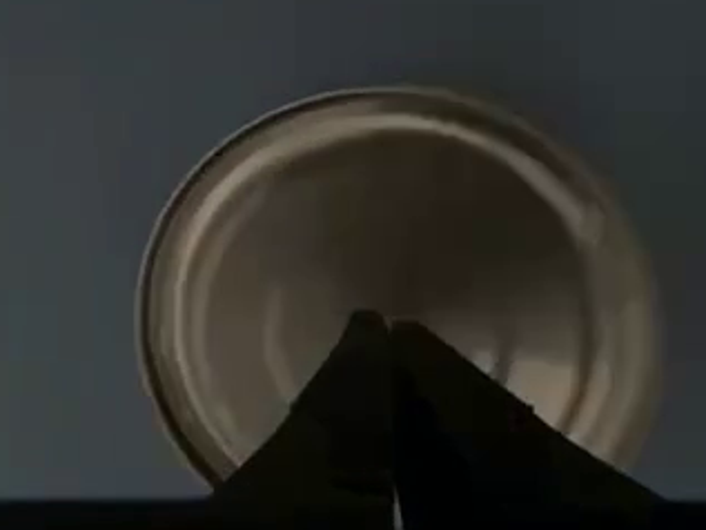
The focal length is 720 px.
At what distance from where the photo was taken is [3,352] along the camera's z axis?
0.165m

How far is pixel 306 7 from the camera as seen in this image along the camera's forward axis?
13.6cm

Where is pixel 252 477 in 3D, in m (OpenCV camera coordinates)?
(-0.009, 0.018, 0.062)

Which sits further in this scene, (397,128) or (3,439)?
(3,439)

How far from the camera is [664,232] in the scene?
0.458 ft

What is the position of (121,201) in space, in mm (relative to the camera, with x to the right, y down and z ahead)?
(-49, -14, 151)

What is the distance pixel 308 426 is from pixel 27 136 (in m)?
0.110

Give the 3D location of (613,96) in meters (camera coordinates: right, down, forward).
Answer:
(0.048, -0.031, 0.134)

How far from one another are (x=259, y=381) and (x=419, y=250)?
0.137 ft

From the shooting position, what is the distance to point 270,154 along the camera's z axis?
14.1cm

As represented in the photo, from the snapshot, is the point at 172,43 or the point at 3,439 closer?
the point at 172,43

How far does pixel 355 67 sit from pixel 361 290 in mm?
43

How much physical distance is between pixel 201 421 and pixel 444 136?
7.7cm

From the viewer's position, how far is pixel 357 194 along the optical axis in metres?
0.142

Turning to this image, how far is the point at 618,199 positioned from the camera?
13.9 centimetres

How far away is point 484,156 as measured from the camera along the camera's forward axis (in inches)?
5.46

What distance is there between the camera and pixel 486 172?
13.9cm

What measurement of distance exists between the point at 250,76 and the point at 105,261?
5.2 centimetres

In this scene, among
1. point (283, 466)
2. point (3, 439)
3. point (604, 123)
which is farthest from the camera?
point (3, 439)

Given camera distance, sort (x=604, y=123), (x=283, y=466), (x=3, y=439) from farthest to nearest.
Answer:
(x=3, y=439) → (x=604, y=123) → (x=283, y=466)

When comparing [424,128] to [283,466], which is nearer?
[283,466]

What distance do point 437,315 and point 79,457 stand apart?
9.3cm

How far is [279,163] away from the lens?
14.1 cm
